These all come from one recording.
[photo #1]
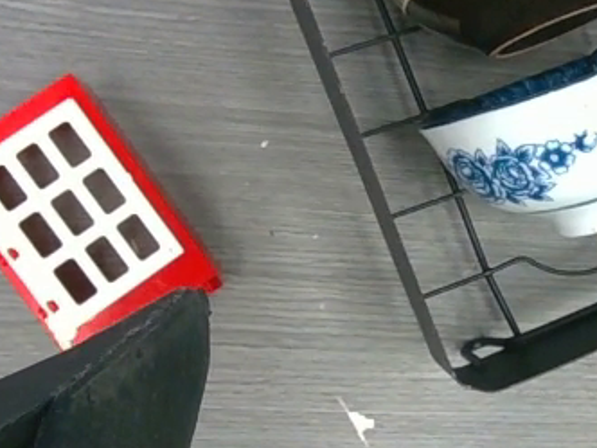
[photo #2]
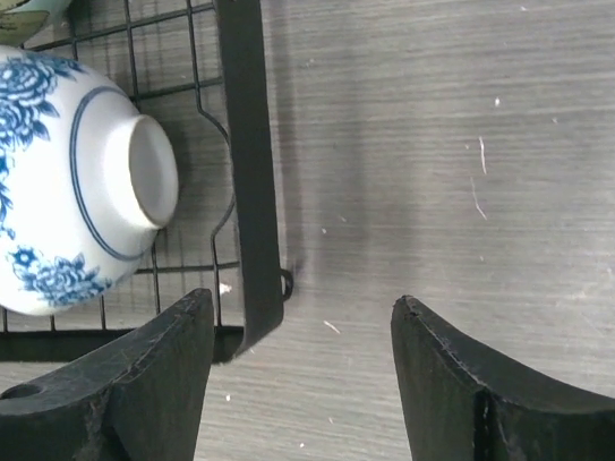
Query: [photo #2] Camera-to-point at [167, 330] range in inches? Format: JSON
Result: {"result_in": 4.3}
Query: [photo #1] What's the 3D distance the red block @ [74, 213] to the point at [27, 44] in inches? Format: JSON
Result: {"result_in": 3.3}
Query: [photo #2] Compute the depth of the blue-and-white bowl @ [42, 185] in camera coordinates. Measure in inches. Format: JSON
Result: {"result_in": 6.9}
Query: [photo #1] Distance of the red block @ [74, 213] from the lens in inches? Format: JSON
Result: {"result_in": 12.2}
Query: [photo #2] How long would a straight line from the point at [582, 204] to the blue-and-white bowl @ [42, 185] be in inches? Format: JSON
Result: {"result_in": 8.8}
